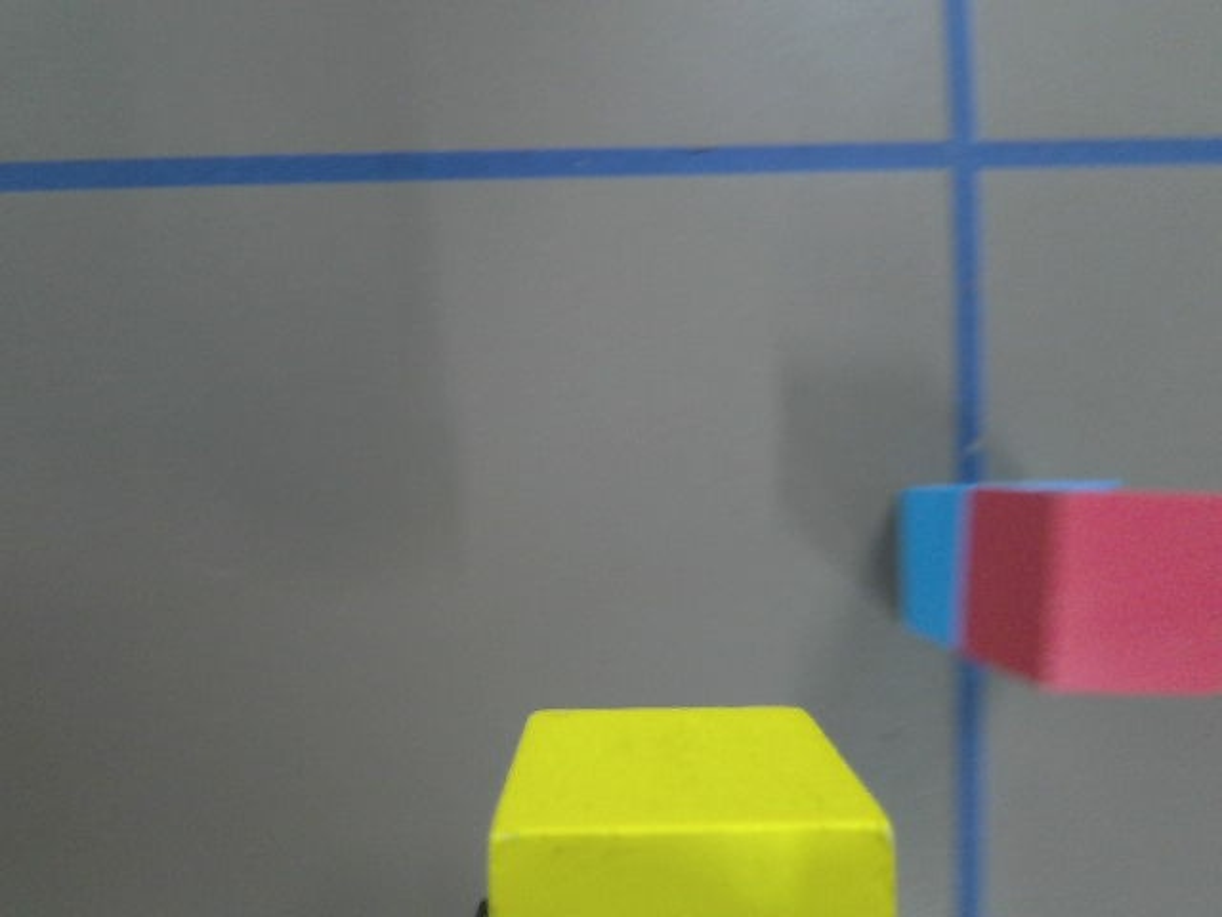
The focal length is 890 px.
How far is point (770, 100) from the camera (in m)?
0.32
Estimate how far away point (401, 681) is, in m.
0.31
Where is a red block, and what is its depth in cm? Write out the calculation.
Location: (1093, 587)
Edges: (1092, 693), (1095, 492)
Apparent size = √((1095 − 1092)² + (693 − 492)²) = 201 px
True size ≈ 5.0 cm
Depth = focal length × true size ÷ apparent size = 890 × 5.0 ÷ 201 = 22.1 cm
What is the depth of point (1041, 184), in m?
0.32
